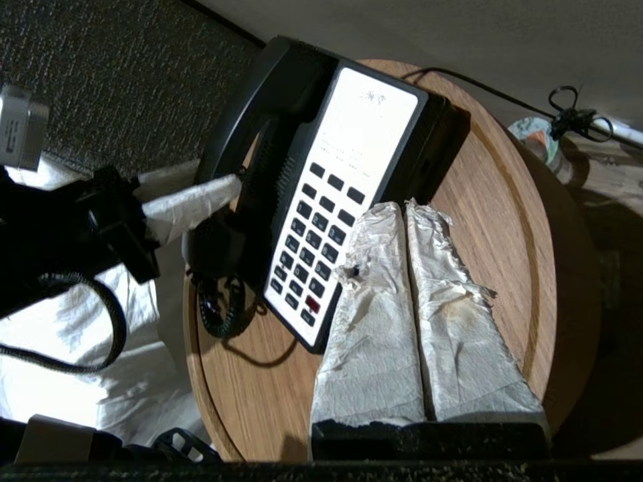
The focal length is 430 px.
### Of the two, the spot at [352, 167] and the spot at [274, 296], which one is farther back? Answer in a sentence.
For the spot at [352, 167] versus the spot at [274, 296], the deeper object is the spot at [274, 296].

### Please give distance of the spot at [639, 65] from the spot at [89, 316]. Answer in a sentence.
The 3D distance between the spot at [639, 65] and the spot at [89, 316] comes to 29.4 inches.

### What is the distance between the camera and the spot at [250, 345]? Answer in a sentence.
Relative to the camera, the spot at [250, 345] sits at a depth of 17.1 inches.

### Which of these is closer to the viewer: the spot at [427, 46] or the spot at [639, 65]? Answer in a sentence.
Of the spot at [639, 65] and the spot at [427, 46], the one nearer the lens is the spot at [639, 65].

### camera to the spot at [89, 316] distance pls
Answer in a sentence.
The distance from the camera to the spot at [89, 316] is 25.5 inches.

